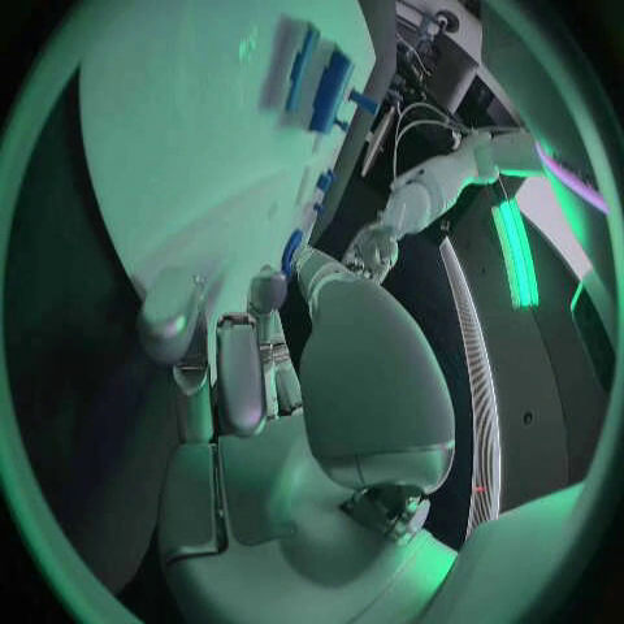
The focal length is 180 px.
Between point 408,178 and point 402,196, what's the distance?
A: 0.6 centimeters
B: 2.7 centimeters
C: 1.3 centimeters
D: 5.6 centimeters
D: 5.6 centimeters
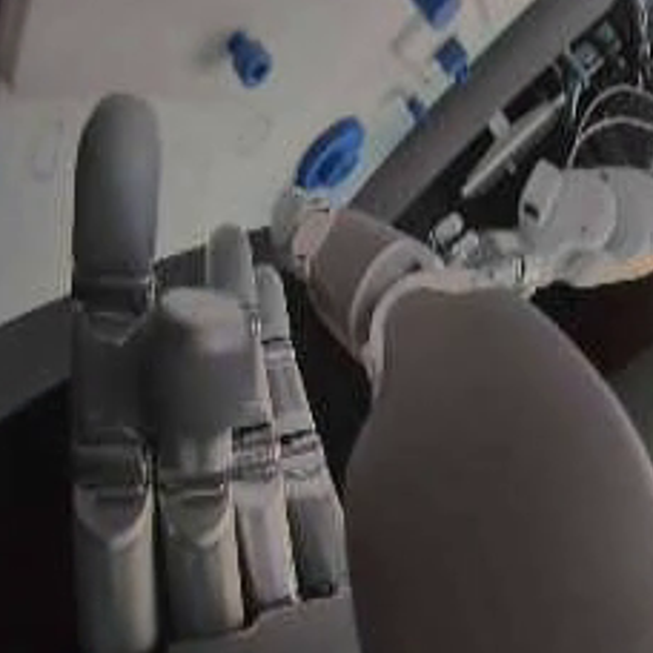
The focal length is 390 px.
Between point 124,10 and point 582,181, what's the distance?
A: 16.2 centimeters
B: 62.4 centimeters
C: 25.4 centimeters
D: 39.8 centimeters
D: 39.8 centimeters
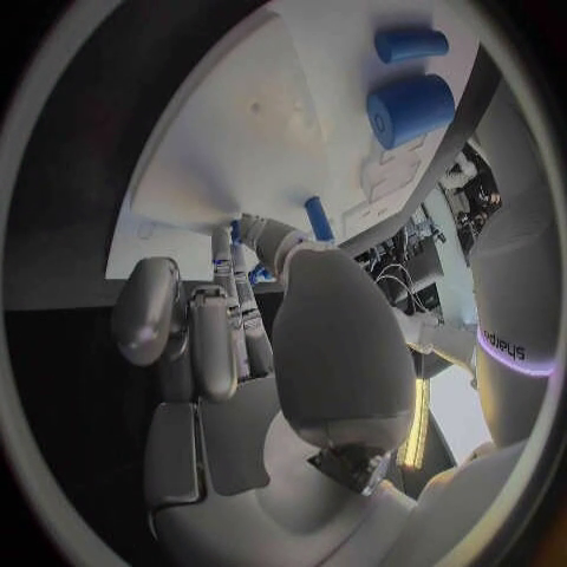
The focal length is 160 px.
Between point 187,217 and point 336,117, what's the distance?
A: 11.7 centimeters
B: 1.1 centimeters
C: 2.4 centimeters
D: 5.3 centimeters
A: 11.7 centimeters
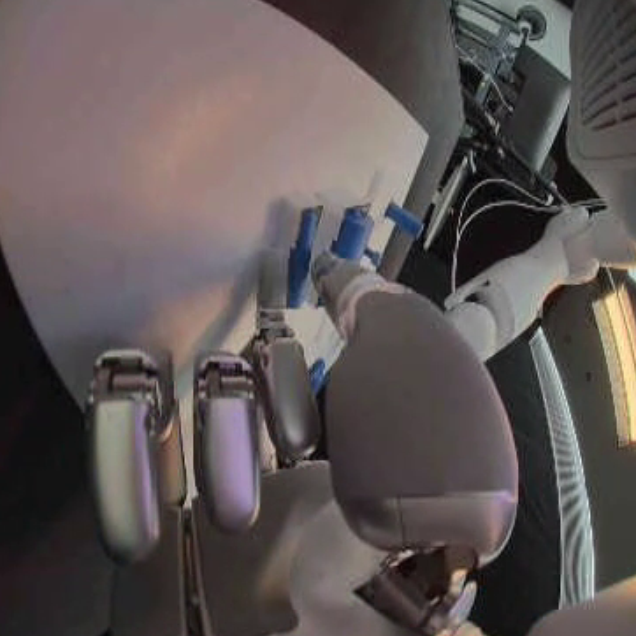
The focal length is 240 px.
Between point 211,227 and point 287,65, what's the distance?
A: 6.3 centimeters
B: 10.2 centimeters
A: 6.3 centimeters
